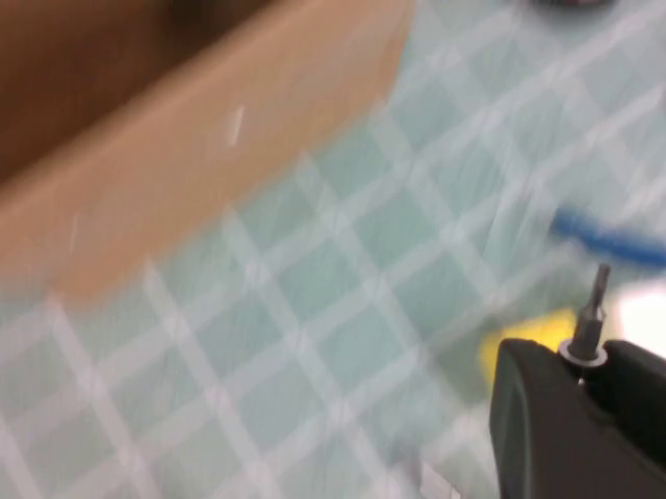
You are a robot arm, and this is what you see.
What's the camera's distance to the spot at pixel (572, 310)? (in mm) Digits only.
324

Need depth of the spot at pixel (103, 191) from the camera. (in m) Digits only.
0.227

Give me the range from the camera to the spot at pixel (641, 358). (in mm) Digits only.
103

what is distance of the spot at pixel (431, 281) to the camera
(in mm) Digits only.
328

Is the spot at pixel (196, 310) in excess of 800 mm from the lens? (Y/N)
N

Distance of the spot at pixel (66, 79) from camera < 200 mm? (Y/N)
N

